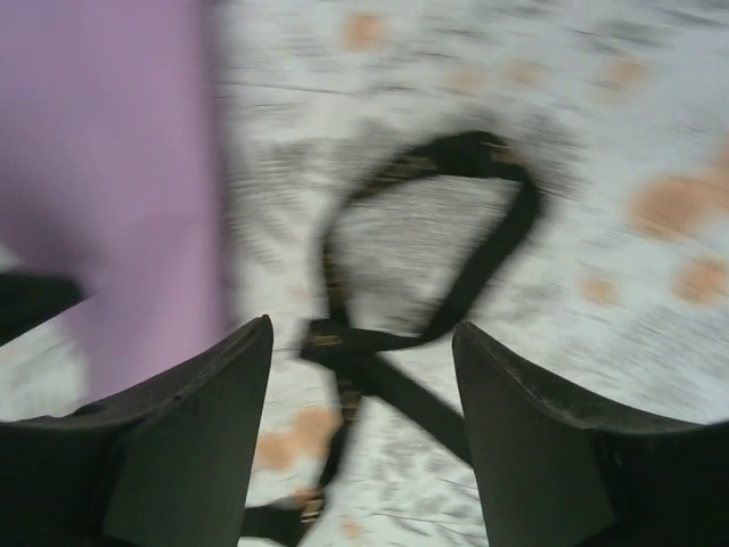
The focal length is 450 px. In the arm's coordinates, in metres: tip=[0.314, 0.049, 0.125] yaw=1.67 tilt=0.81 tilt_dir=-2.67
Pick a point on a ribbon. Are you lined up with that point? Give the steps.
Ribbon: pixel (433, 262)
Where the gripper would land if it went straight down: (437, 280)
Gap right in the picture ≈ -0.002 m
Gap up in the picture ≈ 0.010 m
Picture right, in the arm's axes = (cos(yaw), sin(yaw)) = (cos(1.67), sin(1.67)) = (-0.099, 0.995)
Picture up, in the arm's axes = (-sin(yaw), cos(yaw)) = (-0.995, -0.099)
Move = gap right × picture right + gap up × picture up = -0.002 × (-0.099, 0.995) + 0.010 × (-0.995, -0.099) = (-0.010, -0.003) m
Goal = tip + move = (0.314, 0.049) + (-0.010, -0.003) = (0.304, 0.046) m
Distance to move = √((-0.010)² + (-0.003)²) = 0.010 m
Lined up (within 0.02 m)? 0.010 < 0.02, so yes
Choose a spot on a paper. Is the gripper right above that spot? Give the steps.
Paper: pixel (115, 171)
Where the gripper would land if it went straight down: (437, 280)
Gap right in the picture ≈ -0.244 m
Gap up in the picture ≈ 0.067 m
Picture right, in the arm's axes = (cos(yaw), sin(yaw)) = (cos(1.67), sin(1.67)) = (-0.099, 0.995)
Picture up, in the arm's axes = (-sin(yaw), cos(yaw)) = (-0.995, -0.099)
Move = gap right × picture right + gap up × picture up = -0.244 × (-0.099, 0.995) + 0.067 × (-0.995, -0.099) = (-0.043, -0.249) m
Goal = tip + move = (0.314, 0.049) + (-0.043, -0.249) = (0.271, -0.200) m
Distance to move = √((-0.043)² + (-0.249)²) = 0.253 m
Lined up (within 0.02 m)? 0.253 ≥ 0.02, so no
